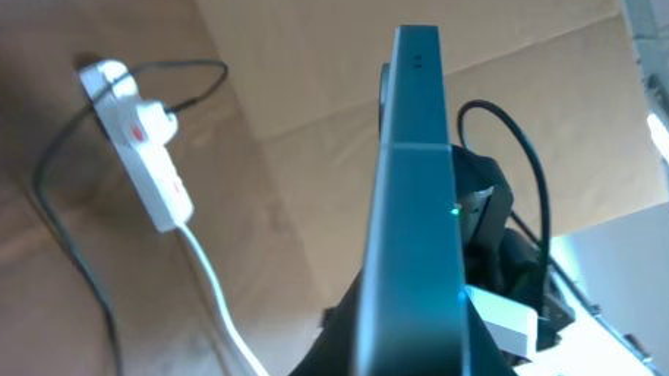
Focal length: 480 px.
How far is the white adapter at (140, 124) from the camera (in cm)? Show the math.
Real span ≈ 20.7 cm
Edges: (107, 60), (188, 217)
Span in the image = √((188 − 107)² + (217 − 60)²) = 177 px
Depth = focal length × real span / span in the image = 480 × 20.7 / 177 = 56.1 cm
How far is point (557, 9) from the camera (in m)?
0.91
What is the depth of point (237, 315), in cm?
68.2
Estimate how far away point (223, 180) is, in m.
0.79
